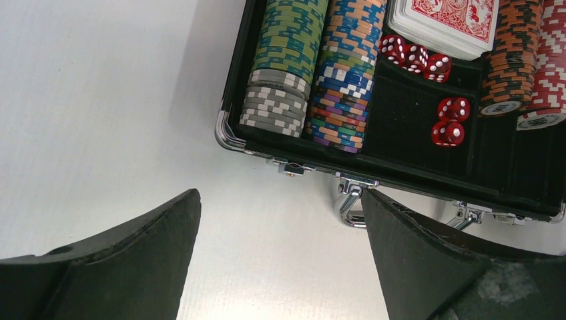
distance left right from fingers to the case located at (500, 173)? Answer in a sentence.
Laterally, the case located at (500, 173) lies away from the gripper tips by 18.6 cm to the right.
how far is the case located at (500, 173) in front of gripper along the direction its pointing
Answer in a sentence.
The forward offset of the case located at (500, 173) from the gripper's fingertips along the tool axis is 6.4 cm.
